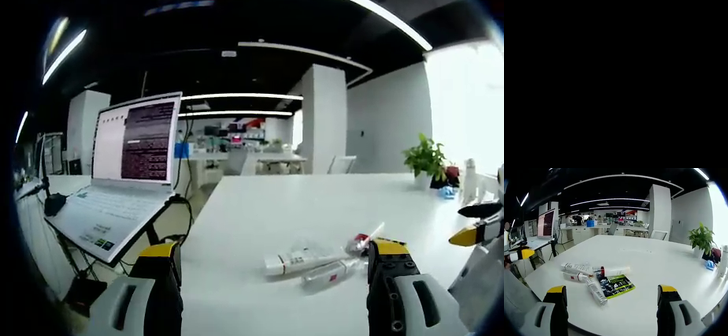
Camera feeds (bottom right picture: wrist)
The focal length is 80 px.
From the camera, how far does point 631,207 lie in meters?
4.861

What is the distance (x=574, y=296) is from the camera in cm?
21.4

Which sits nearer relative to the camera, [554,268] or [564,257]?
[554,268]

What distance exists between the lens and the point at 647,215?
4896mm

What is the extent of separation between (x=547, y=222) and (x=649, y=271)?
78.9cm

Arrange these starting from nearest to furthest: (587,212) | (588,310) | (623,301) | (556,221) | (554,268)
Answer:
1. (588,310)
2. (623,301)
3. (554,268)
4. (556,221)
5. (587,212)

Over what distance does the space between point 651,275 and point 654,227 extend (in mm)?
2524

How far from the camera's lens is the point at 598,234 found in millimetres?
3261

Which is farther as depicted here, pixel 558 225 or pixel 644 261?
pixel 558 225

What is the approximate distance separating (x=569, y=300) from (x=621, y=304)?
0.570 feet

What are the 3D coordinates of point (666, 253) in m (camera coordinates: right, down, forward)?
(0.443, 0.014, 0.591)

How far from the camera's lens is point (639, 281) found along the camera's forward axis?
0.303 m

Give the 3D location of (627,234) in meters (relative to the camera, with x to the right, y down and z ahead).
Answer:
(0.704, -1.099, 4.714)

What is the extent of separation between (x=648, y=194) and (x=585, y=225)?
11.669 ft

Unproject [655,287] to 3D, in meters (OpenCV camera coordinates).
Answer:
(0.159, 0.141, 0.266)

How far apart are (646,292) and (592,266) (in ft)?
0.925

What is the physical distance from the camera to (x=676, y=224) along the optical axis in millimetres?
2282

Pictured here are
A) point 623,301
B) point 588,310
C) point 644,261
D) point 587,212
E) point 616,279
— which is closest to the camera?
point 588,310

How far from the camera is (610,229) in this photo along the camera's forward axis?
2.301 metres

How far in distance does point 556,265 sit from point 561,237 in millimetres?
3444

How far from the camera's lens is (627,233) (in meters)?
4.742

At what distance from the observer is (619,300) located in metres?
0.222

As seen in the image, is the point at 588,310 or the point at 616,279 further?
the point at 616,279
